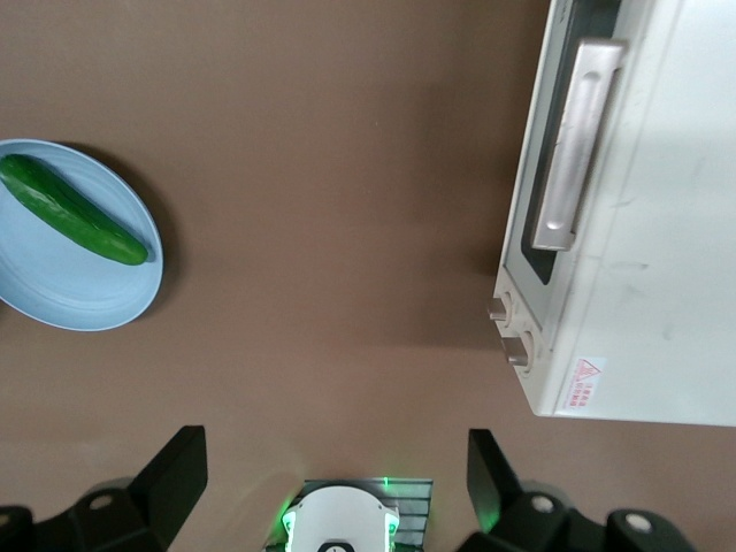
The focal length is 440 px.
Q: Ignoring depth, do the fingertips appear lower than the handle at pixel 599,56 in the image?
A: yes
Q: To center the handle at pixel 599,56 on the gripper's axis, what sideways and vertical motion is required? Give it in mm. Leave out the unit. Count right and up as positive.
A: 143, 168
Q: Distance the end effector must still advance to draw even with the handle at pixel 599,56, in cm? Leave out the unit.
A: 12.7
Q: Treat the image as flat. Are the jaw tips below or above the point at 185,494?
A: above
